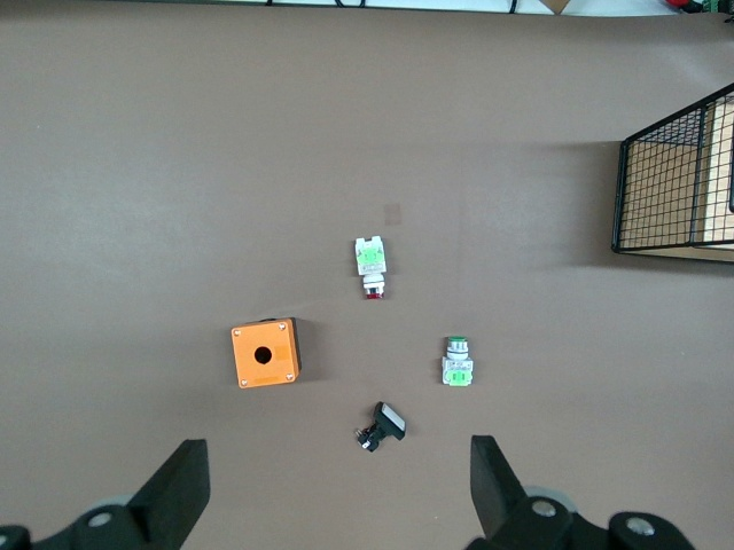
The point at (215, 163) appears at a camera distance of 0.61 m.
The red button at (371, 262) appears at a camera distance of 0.59 m.
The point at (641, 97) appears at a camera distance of 0.61 m.
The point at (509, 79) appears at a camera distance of 0.61 m.
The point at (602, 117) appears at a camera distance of 0.61 m.
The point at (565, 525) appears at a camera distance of 0.10 m.
